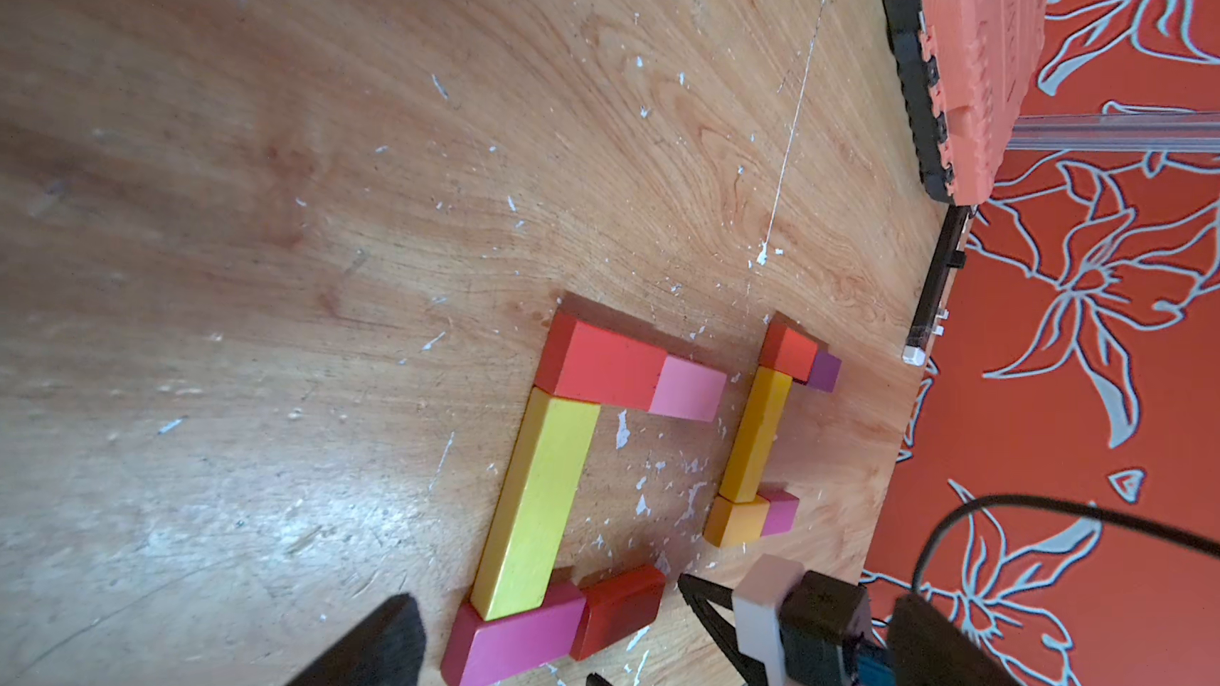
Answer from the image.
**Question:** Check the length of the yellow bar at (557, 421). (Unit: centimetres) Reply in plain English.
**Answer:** From one end to the other, the yellow bar at (557, 421) is roughly 8.9 centimetres.

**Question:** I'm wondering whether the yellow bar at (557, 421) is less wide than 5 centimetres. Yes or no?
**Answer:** yes

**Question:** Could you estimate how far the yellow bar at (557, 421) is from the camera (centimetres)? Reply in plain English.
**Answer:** The distance from the camera to the yellow bar at (557, 421) is 19.6 centimetres.

